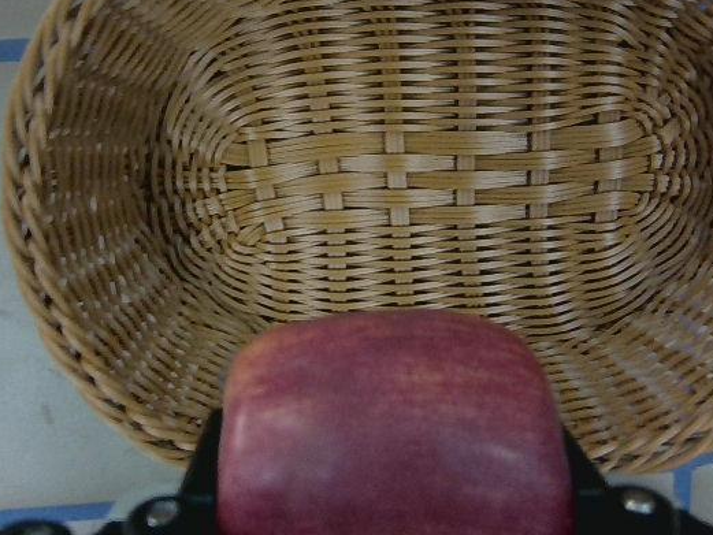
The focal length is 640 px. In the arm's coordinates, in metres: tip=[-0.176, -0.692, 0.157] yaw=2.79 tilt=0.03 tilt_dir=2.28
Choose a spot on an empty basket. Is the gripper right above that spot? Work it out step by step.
Empty basket: pixel (397, 181)
Spot straight below the gripper: (378, 435)
Error right in the image ~ 0.023 m
Error up in the image ~ 0.051 m
Image right, in the arm's axes = (cos(yaw), sin(yaw)) = (cos(2.79), sin(2.79)) = (-0.939, 0.344)
Image up, in the arm's axes = (-sin(yaw), cos(yaw)) = (-0.344, -0.939)
Move = error right * image right + error up * image up = 0.023 * (-0.939, 0.344) + 0.051 * (-0.344, -0.939) = (-0.039, -0.040) m
Goal = tip + move = (-0.176, -0.692) + (-0.039, -0.040) = (-0.215, -0.732) m
Distance to move = sqrt((-0.039)**2 + (-0.040)**2) = 0.056 m
Lined up (within 0.02 m)? 0.056 >= 0.02, so no
